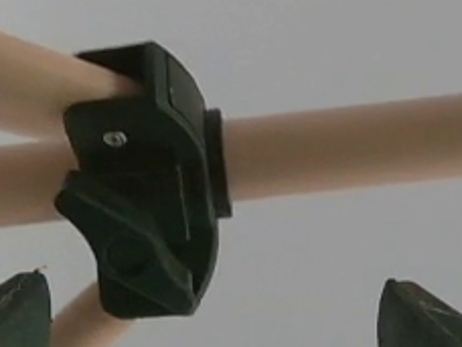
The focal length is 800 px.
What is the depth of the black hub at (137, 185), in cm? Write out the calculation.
Physical size ≈ 5.8 cm
Opposite edges: (134, 318), (141, 46)
Apparent size = √((141 − 134)² + (318 − 46)²) = 272 px
Distance from the camera = focal length × physical size ÷ apparent size = 800 × 5.8 ÷ 272 = 17.1 cm
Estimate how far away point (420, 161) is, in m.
0.18
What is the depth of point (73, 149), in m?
0.17
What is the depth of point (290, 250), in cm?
62.2
